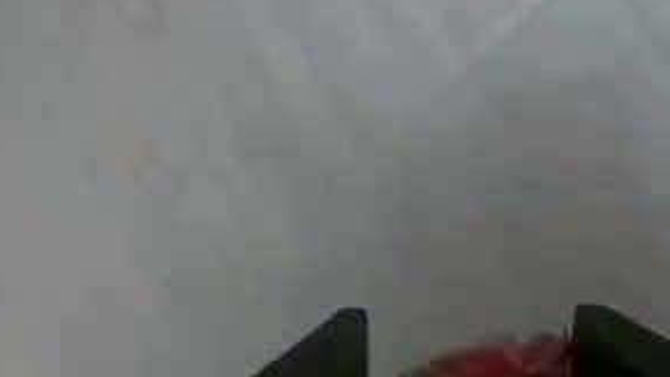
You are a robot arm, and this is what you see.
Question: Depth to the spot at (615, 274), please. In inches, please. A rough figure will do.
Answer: 5 inches or so.

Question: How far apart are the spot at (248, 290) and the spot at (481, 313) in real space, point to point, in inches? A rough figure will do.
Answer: roughly 2 inches

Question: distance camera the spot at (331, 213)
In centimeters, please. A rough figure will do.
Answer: Looks like 15 centimeters.

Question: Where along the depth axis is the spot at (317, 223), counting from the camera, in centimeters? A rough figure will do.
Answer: Maybe 15 centimeters.

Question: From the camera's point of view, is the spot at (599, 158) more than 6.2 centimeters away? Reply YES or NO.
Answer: YES

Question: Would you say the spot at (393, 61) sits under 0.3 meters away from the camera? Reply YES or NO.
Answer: YES

